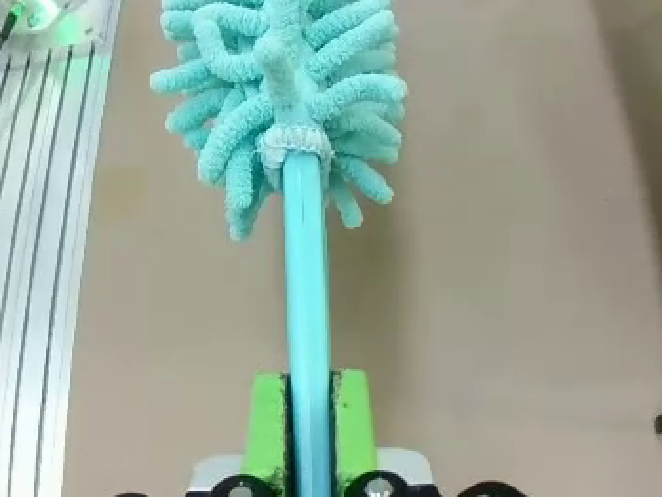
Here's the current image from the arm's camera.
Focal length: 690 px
The depth at the point at 398,193 is 46.7 cm.
From where the picture was taken, the point at 495,178 is about 45.4 cm away.
When the point at 288,35 and the point at 524,290 are compared by distance to the camera, the closer is the point at 288,35.
Of the two, the point at 10,473 and the point at 421,414, the farther is the point at 10,473.
The distance from the camera to the point at 575,368 is 39.6 cm.
